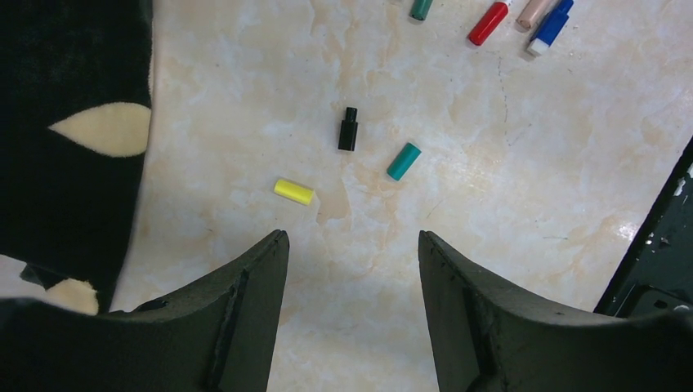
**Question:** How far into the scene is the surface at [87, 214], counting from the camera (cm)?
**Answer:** About 25.5 centimeters

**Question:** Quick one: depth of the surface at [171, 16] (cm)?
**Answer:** About 27.5 centimeters

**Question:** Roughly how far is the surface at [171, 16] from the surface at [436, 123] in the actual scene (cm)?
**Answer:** About 22.6 centimeters

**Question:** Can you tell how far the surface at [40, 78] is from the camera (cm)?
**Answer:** About 20.8 centimeters

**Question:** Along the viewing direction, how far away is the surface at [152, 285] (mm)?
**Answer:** About 319 millimeters

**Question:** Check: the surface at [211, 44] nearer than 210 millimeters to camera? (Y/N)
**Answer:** N

